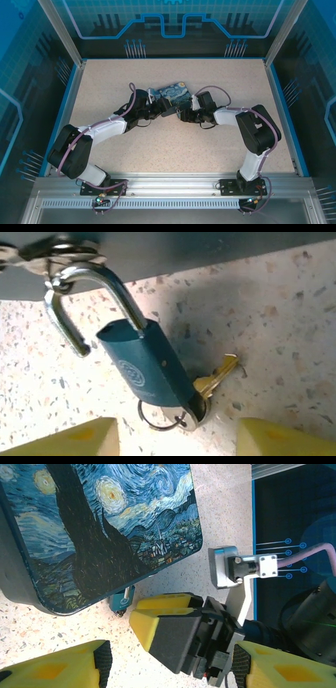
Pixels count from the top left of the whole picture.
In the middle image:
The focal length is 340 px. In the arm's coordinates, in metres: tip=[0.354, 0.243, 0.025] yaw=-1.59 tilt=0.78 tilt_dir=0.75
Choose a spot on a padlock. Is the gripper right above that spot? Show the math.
Padlock: pixel (145, 369)
Where the gripper would land: (201, 423)
Offset right in the picture ≈ -0.007 m
Offset up in the picture ≈ 0.018 m
Picture right, in the arm's axes = (cos(yaw), sin(yaw)) = (cos(-1.59), sin(-1.59)) = (-0.019, -1.000)
Picture up, in the arm's axes = (-sin(yaw), cos(yaw)) = (1.000, -0.019)
Move = offset right × picture right + offset up × picture up = -0.007 × (-0.019, -1.000) + 0.018 × (1.000, -0.019) = (0.018, 0.007) m
Goal = tip + move = (0.354, 0.243) + (0.018, 0.007) = (0.372, 0.250) m
Length of the move = √(0.018² + 0.007²) = 0.019 m
Lined up (within 0.02 m)? 0.019 < 0.02, so yes
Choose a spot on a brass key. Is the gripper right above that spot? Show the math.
Brass key: pixel (221, 373)
Where the gripper would land: (201, 423)
Offset right in the picture ≈ 0.007 m
Offset up in the picture ≈ 0.015 m
Picture right, in the arm's axes = (cos(yaw), sin(yaw)) = (cos(-1.59), sin(-1.59)) = (-0.019, -1.000)
Picture up, in the arm's axes = (-sin(yaw), cos(yaw)) = (1.000, -0.019)
Move = offset right × picture right + offset up × picture up = 0.007 × (-0.019, -1.000) + 0.015 × (1.000, -0.019) = (0.015, -0.007) m
Goal = tip + move = (0.354, 0.243) + (0.015, -0.007) = (0.369, 0.236) m
Length of the move = √(0.015² + (-0.007)²) = 0.017 m
Lined up (within 0.02 m)? 0.017 < 0.02, so yes
